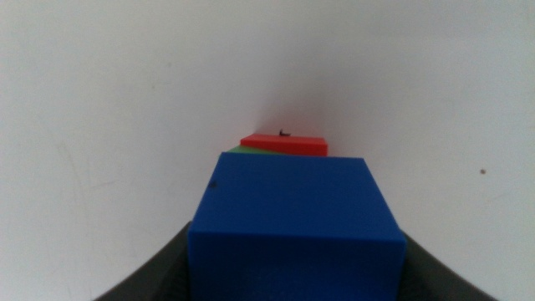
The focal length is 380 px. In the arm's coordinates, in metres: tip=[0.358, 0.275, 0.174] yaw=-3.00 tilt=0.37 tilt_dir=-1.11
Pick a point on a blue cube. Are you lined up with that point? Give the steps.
Blue cube: pixel (296, 238)
Going straight down, the gripper lands at: (285, 254)
Gap right in the image ≈ 0.005 m
Gap up in the image ≈ 0.010 m
Image right, in the arm's axes = (cos(yaw), sin(yaw)) = (cos(-3.00), sin(-3.00)) = (-0.990, -0.141)
Image up, in the arm's axes = (-sin(yaw), cos(yaw)) = (0.141, -0.990)
Move = gap right · image right + gap up · image up = 0.005 · (-0.990, -0.141) + 0.010 · (0.141, -0.990) = (-0.004, -0.011) m
Goal = tip + move = (0.358, 0.275) + (-0.004, -0.011) = (0.354, 0.264) m
Length of the move = √((-0.004)² + (-0.011)²) = 0.012 m
Lined up (within 0.02 m)? 0.012 < 0.02, so yes
